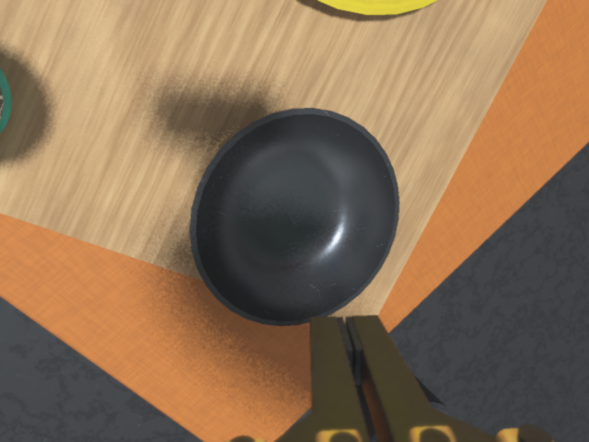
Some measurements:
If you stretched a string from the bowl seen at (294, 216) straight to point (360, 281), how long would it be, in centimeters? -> Straight line: 5.4 cm.
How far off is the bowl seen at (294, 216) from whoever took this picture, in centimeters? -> Close to 24.1 cm.
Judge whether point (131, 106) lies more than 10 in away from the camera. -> No
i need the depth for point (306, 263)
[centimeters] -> Close to 25.1 cm.
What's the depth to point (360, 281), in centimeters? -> It's roughly 24.4 cm from the lens.
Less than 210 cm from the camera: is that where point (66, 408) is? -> Yes
